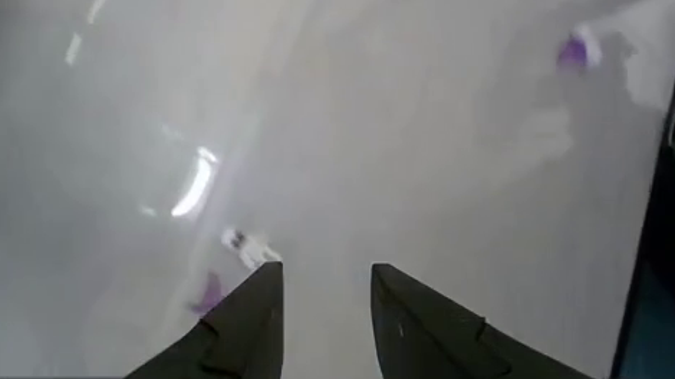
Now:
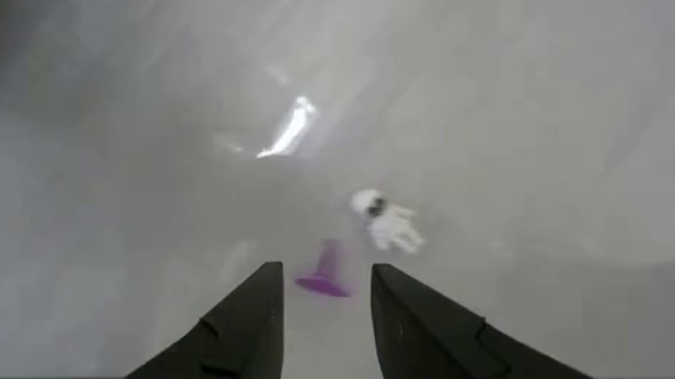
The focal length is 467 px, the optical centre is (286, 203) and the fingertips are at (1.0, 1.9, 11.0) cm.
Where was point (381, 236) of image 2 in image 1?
[251, 260]
